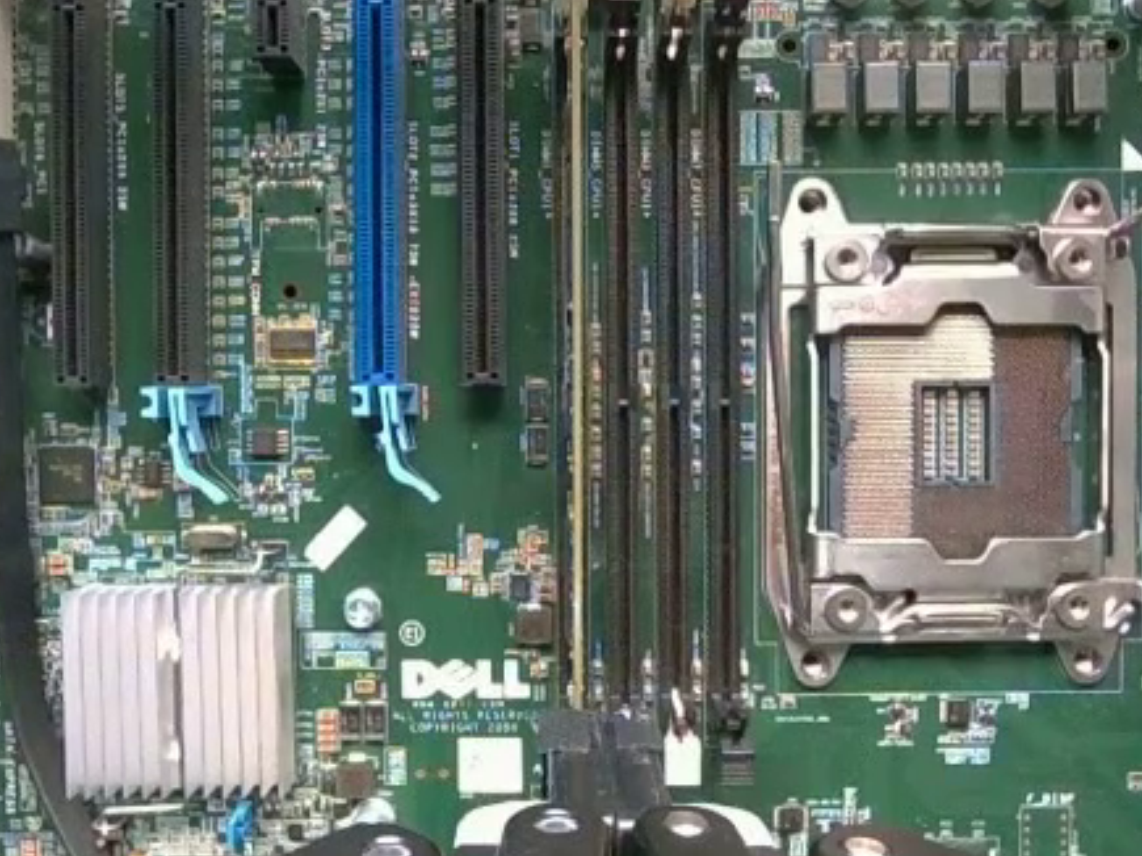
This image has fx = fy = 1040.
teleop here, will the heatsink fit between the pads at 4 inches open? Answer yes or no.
yes

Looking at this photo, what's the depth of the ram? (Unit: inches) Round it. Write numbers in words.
eight inches

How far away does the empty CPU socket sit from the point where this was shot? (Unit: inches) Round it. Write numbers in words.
eight inches

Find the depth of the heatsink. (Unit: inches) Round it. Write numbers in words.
eight inches

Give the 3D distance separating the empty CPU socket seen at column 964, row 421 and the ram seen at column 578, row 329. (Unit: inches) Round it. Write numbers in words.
three inches

